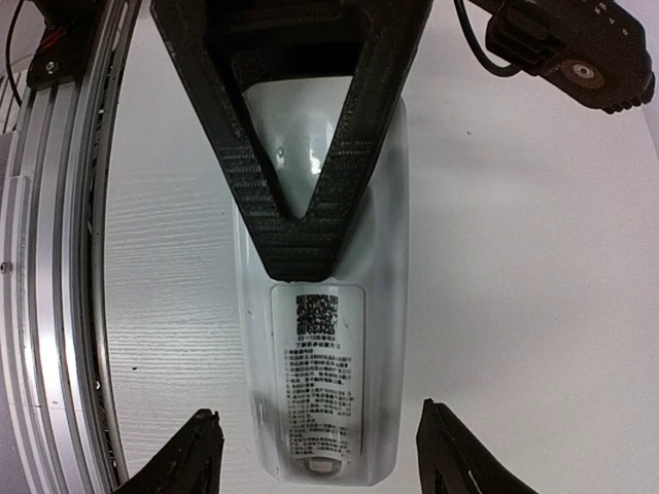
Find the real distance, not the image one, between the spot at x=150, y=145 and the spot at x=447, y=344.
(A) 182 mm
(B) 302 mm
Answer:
B
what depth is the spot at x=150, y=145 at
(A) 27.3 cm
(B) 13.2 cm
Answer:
A
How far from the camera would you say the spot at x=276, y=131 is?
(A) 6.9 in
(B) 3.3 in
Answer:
B
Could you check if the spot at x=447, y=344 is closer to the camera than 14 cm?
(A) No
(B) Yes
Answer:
A
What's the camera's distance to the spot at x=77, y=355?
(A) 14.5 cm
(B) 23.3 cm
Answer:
B
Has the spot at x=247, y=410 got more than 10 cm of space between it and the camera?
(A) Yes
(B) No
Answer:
A
